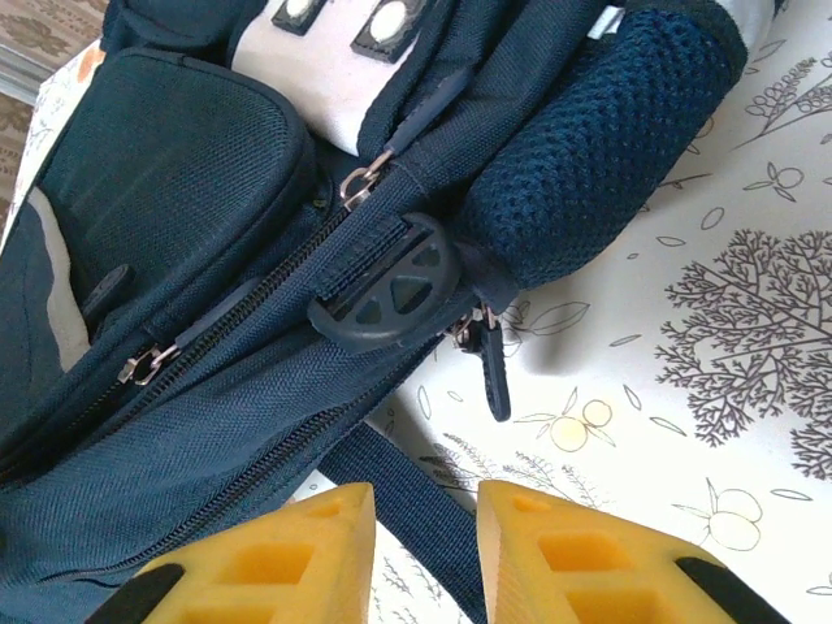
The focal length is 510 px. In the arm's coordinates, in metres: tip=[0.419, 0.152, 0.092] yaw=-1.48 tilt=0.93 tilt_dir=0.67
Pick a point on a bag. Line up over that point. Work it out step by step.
Bag: at (217, 295)
Where the gripper would land: (574, 488)
Gap right in the image ≈ -0.068 m
Gap up in the image ≈ 0.053 m
Image right, in the arm's axes = (cos(yaw), sin(yaw)) = (cos(-1.48), sin(-1.48)) = (0.091, -0.996)
Image up, in the arm's axes = (-sin(yaw), cos(yaw)) = (0.996, 0.091)
Move = gap right · image right + gap up · image up = -0.068 · (0.091, -0.996) + 0.053 · (0.996, 0.091) = (0.047, 0.073) m
Goal = tip + move = (0.419, 0.152) + (0.047, 0.073) = (0.466, 0.225) m
Distance to move = √(0.047² + 0.073²) = 0.087 m
Lined up before moving (within 0.02 m)? 0.087 ≥ 0.02, so no
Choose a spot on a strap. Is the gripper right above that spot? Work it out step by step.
Strap: at (414, 507)
Where the gripper would land: (574, 488)
Gap right in the image ≈ -0.053 m
Gap up in the image ≈ -0.006 m
Image right, in the arm's axes = (cos(yaw), sin(yaw)) = (cos(-1.48), sin(-1.48)) = (0.091, -0.996)
Image up, in the arm's axes = (-sin(yaw), cos(yaw)) = (0.996, 0.091)
Move = gap right · image right + gap up · image up = -0.053 · (0.091, -0.996) + (-0.006) · (0.996, 0.091) = (-0.011, 0.052) m
Goal = tip + move = (0.419, 0.152) + (-0.011, 0.052) = (0.408, 0.204) m
Distance to move = √((-0.011)² + 0.052²) = 0.053 m
Lined up (within 0.02 m)? 0.053 ≥ 0.02, so no
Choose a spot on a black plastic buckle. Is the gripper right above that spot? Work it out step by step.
Black plastic buckle: at (397, 295)
Where the gripper would land: (574, 488)
Gap right in the image ≈ -0.006 m
Gap up in the image ≈ 0.042 m
Image right, in the arm's axes = (cos(yaw), sin(yaw)) = (cos(-1.48), sin(-1.48)) = (0.091, -0.996)
Image up, in the arm's axes = (-sin(yaw), cos(yaw)) = (0.996, 0.091)
Move = gap right · image right + gap up · image up = -0.006 · (0.091, -0.996) + 0.042 · (0.996, 0.091) = (0.041, 0.010) m
Goal = tip + move = (0.419, 0.152) + (0.041, 0.010) = (0.460, 0.162) m
Distance to move = √(0.041² + 0.010²) = 0.042 m
Lined up (within 0.02 m)? 0.042 ≥ 0.02, so no
